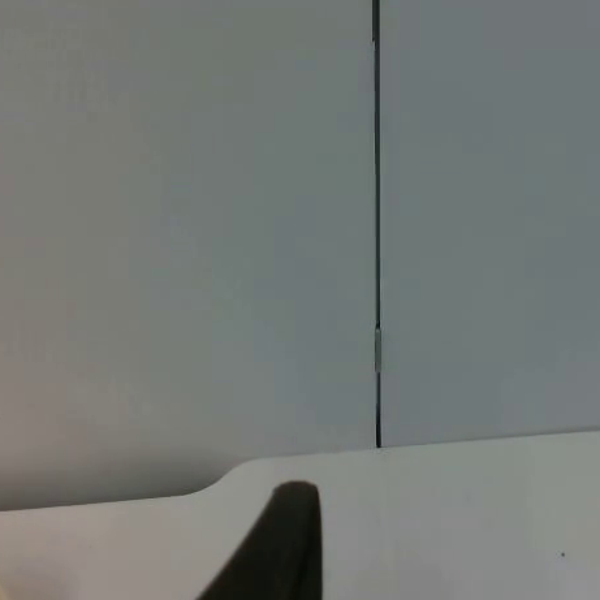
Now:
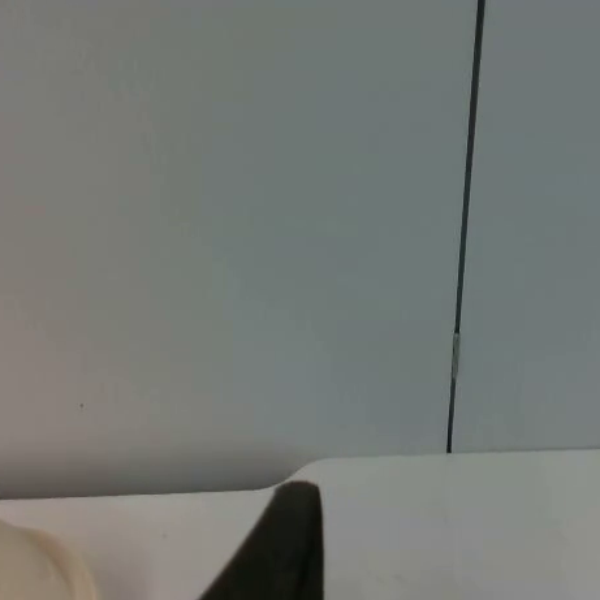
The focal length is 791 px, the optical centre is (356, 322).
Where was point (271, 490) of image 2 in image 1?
[200, 494]
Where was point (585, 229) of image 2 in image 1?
[495, 222]
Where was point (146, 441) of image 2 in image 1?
[69, 452]
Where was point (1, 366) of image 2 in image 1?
out of view
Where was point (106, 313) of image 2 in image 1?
[15, 322]
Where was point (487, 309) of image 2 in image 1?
[406, 303]
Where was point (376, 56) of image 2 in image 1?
[275, 54]
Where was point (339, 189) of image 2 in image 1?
[248, 189]
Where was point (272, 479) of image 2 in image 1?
[198, 483]
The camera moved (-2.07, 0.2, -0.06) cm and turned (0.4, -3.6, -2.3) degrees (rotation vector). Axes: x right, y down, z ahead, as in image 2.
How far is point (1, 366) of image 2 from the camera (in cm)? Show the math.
Same point in image 1: out of view, so can't triangulate
Depth ≈ 58.8 cm
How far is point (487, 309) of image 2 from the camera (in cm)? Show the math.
Same point in image 1: (406, 303)
Lens distortion: small
Without the rotation = (406, 303) rotated by (-0.4, 3.6, 2.3) degrees = (457, 311)
Disparity in x = 457 - 487 = -30 px
Pixels from centre = 457 - 356 = 101 px
Depth = (focal length · move right - pixels from centre · move ahead) / disparity = (791 · (-2.07) - 101 · (-0.06)) / (-30) = (-1637.37 - (-6.06)) / (-30) = -1631.31 / (-30) = 54.4 cm
